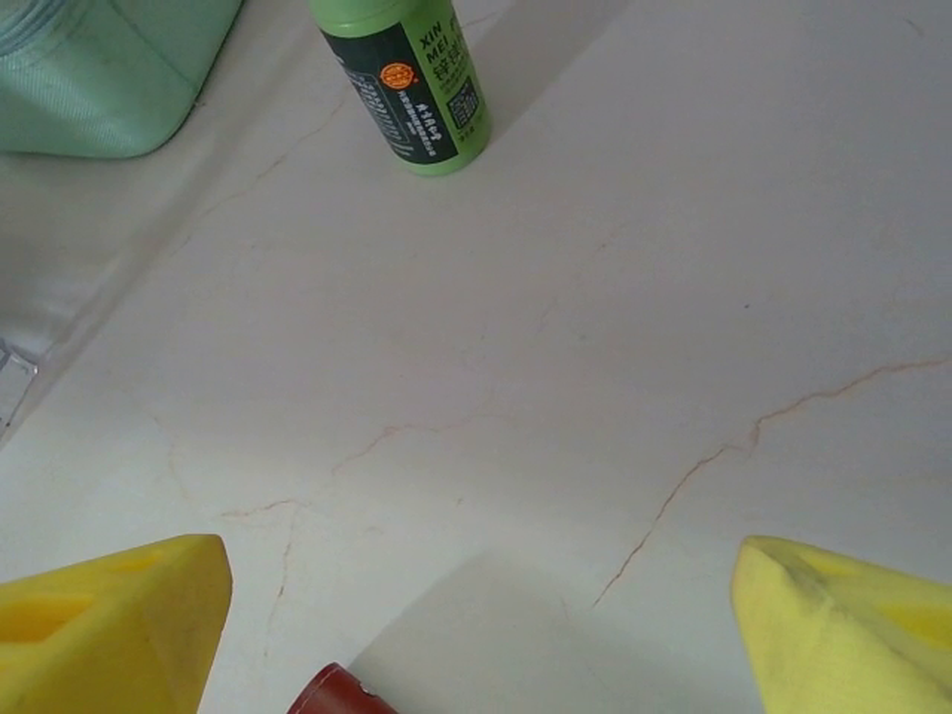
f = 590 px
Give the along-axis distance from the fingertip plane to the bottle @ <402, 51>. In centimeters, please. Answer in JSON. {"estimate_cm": 17.0}
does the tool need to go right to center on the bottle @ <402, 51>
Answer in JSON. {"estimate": false}
